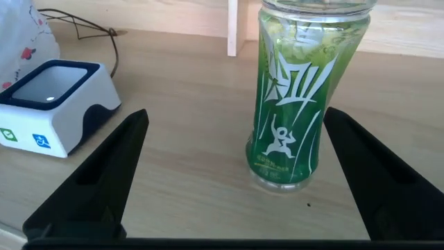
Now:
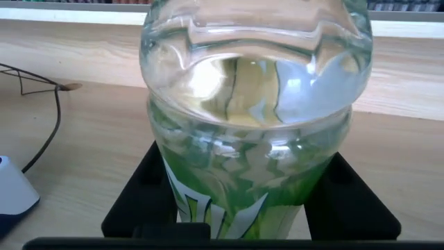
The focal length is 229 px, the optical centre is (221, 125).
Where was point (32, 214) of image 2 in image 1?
[117, 114]
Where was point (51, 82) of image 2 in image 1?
[101, 28]
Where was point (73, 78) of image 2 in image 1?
[118, 26]
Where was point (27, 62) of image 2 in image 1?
[78, 12]
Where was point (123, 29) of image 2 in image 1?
out of view
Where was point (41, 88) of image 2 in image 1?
[94, 33]
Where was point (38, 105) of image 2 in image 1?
[94, 47]
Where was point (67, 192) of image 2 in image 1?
[140, 102]
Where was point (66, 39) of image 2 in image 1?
out of view
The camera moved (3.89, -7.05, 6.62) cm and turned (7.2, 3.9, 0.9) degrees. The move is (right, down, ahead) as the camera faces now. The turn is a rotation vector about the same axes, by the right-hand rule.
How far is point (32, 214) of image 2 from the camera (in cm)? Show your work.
Match in image 1: (117, 114)
Lens distortion: small
Corrected for the turn = (117, 114) rotated by (-7.2, -3.9, -0.9) degrees = (97, 145)
Shift in y = 145 − 214 = -69 px
Pixels from centre = 145 − 125 = 20 px
Depth = (focal length × move down − pixels from centre × move ahead) / shift = (229 × (-7.05) − 20 × 6.62) / (-69) = (-1614.45 − 132.4) / (-69) = -1746.85 / (-69) = 25.3 cm
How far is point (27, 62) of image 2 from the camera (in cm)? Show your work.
Match in image 1: (78, 12)
Lens distortion: small
Corrected for the turn = (78, 12) rotated by (-7.2, -3.9, -0.9) degrees = (62, 44)
Shift in x = 62 − 27 = 35 px
Pixels from centre = 62 − 221 = -159 px
Depth = (focal length × move right − pixels from centre × move ahead) / shift = (229 × 3.89 − (-159) × 6.62) / 35 = (890.81 − (-1052.58)) / 35 = 1943.39 / 35 = 55.5 cm
